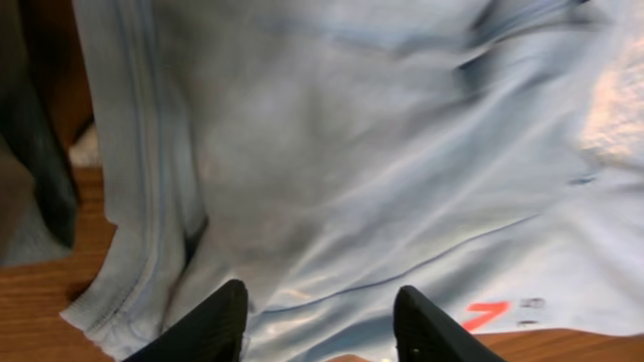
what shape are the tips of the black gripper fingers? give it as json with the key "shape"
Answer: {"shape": "rounded"}
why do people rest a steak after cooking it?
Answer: so it holds onto its juices
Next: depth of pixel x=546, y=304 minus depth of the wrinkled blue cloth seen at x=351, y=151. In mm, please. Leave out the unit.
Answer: 78
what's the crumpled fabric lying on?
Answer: a brown wooden surface
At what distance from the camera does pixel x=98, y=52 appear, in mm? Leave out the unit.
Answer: 117
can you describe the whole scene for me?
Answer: a wrinkled, pale blue-grey piece of fabric is spread over a brown surface and fills most of the view. towards the right it turns whitish, with a small red-orange mark near the bottom. two black gripper fingers poke in from the bottom edge.
